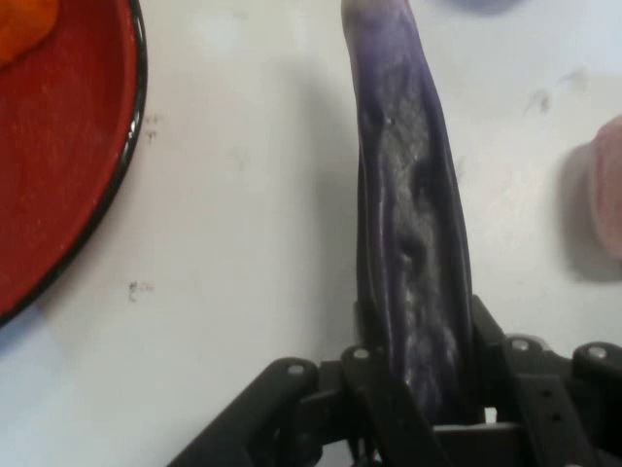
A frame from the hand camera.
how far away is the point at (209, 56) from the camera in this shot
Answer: I'd estimate 274 mm.
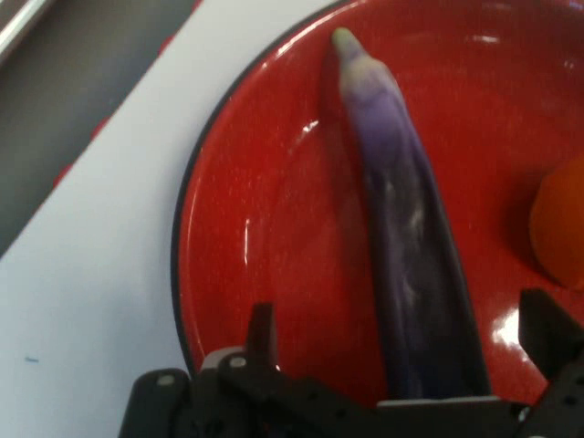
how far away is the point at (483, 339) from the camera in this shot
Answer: I'd estimate 241 mm.
